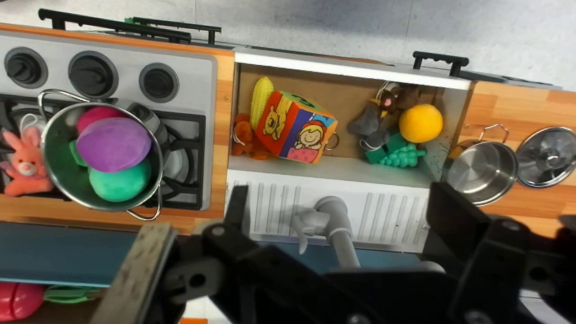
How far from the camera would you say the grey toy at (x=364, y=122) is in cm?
53.0 cm
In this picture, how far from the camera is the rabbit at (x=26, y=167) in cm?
47.5 cm
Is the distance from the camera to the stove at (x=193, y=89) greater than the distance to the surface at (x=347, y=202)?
no
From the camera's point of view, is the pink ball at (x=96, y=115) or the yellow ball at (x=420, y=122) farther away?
the yellow ball
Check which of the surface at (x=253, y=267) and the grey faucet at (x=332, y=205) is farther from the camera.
the grey faucet at (x=332, y=205)
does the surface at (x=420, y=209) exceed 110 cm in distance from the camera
no
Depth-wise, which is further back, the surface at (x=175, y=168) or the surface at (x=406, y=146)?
the surface at (x=406, y=146)
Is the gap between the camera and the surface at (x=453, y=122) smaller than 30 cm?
no
